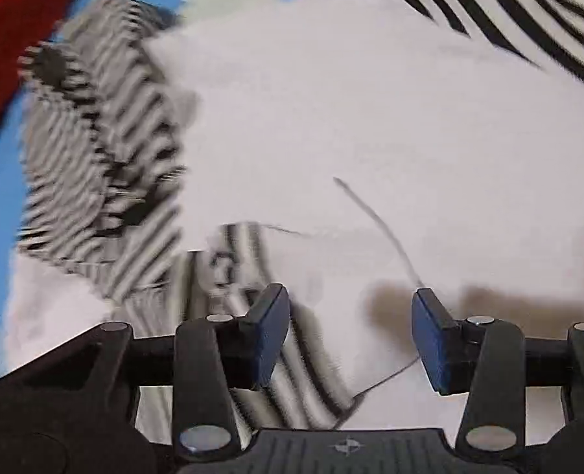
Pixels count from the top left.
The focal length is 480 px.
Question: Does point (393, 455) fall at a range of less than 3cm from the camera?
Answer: no

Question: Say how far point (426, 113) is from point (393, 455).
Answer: about 20.9cm

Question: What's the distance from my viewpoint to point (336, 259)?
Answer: about 24.8cm

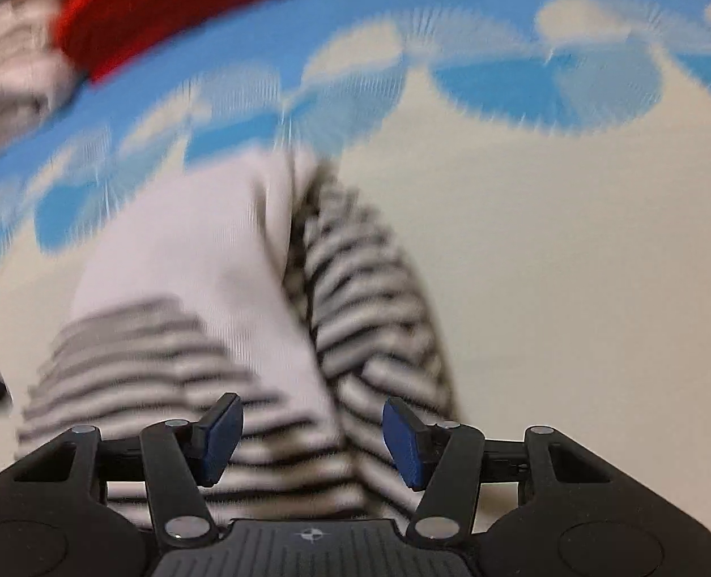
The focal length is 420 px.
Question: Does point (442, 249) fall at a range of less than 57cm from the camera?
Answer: yes

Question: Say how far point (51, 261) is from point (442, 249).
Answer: about 44.9cm

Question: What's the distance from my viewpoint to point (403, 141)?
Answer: about 34.3cm

